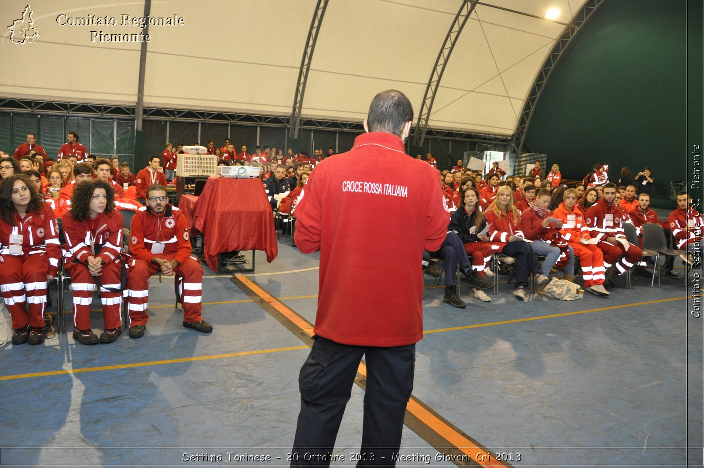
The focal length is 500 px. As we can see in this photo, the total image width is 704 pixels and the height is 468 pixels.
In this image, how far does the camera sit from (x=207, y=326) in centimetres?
477

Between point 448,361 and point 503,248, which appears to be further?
point 503,248

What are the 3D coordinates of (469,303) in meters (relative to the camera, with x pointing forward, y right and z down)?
(6.23, 1.47, 0.87)

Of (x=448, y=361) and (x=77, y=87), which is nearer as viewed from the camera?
(x=448, y=361)

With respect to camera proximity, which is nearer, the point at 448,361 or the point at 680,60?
the point at 448,361

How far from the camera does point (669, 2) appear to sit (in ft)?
59.2

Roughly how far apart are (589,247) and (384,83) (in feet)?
46.1

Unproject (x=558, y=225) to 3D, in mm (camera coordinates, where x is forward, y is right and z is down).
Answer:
(6922, 2862, -116)

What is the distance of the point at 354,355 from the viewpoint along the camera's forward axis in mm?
2047

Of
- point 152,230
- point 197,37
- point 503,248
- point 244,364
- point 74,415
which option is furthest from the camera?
point 197,37

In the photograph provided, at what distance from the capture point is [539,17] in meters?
19.2

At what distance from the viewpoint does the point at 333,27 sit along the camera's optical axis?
17156mm

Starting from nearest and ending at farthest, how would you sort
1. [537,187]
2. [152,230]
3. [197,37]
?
[152,230] < [537,187] < [197,37]

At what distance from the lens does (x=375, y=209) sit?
1.98m

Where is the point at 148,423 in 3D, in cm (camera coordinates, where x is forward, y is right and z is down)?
(305, -125, 116)

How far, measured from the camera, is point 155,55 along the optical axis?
16.0 meters

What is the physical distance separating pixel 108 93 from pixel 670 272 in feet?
54.8

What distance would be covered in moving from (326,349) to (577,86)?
22.3 m

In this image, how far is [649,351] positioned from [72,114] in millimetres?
19037

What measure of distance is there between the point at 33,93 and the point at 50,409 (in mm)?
16184

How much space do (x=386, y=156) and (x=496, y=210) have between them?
5.19 metres

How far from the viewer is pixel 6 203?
14.3 feet

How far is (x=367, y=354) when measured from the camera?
2.09m
